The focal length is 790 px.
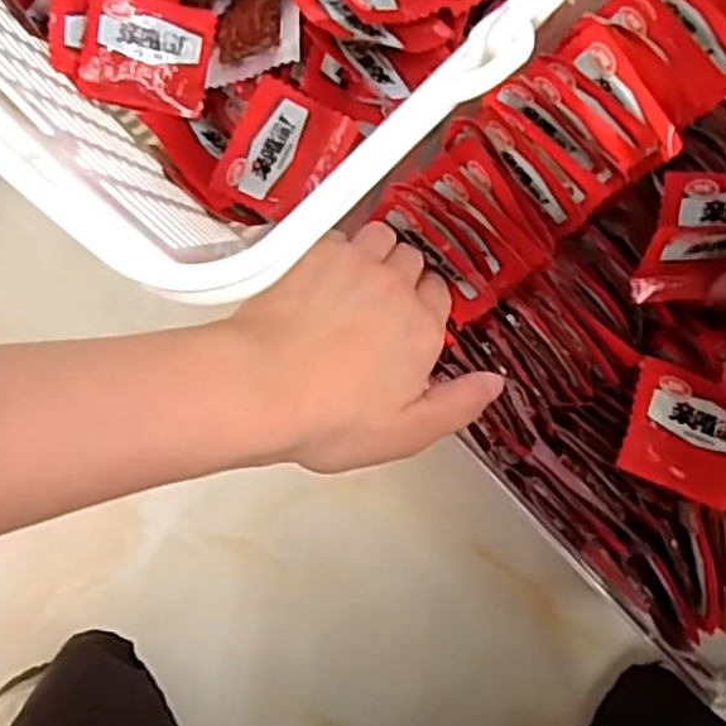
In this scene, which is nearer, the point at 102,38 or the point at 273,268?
the point at 273,268

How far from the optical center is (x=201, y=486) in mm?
476

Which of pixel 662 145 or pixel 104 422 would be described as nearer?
pixel 104 422

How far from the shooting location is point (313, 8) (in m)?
0.396

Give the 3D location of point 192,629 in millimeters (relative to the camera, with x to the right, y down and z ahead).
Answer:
(-105, 162, 481)

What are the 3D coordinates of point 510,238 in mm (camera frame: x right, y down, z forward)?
(69, -59, 374)

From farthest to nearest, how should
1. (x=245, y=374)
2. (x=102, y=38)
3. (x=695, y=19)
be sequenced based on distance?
1. (x=102, y=38)
2. (x=695, y=19)
3. (x=245, y=374)

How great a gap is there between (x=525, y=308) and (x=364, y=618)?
0.210 meters

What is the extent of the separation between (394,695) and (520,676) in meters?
0.075

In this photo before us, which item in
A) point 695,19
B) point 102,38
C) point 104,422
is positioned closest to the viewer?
point 104,422

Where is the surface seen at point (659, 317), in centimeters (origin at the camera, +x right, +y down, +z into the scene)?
(15.3, -2.4, 41.8)

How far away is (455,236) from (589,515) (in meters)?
0.165

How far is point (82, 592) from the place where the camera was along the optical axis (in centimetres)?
47.8

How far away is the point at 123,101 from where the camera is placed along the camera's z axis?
16.76 inches

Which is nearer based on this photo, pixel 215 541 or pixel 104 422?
pixel 104 422

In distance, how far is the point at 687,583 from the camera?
0.422m

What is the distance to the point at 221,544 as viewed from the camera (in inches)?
18.81

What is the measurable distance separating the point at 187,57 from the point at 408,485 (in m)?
0.279

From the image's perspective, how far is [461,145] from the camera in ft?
1.204

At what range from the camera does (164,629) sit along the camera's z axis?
483 millimetres

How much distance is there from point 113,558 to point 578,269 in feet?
1.051

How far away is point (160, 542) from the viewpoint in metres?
0.479

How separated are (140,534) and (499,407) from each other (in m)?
0.230
